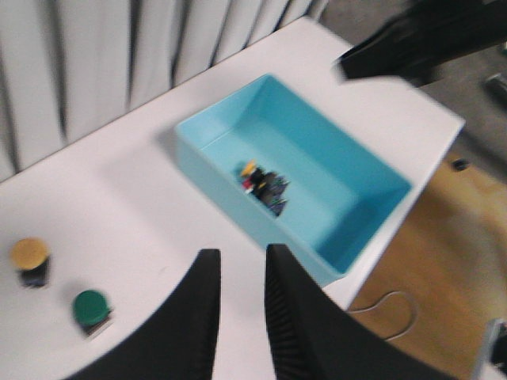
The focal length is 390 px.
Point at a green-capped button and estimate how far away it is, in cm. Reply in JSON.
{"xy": [90, 308], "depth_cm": 43.5}
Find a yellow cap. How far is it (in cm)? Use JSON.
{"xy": [28, 252], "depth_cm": 44.9}
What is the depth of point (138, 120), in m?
0.69
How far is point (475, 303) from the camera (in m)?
1.57
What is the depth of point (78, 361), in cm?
46.7
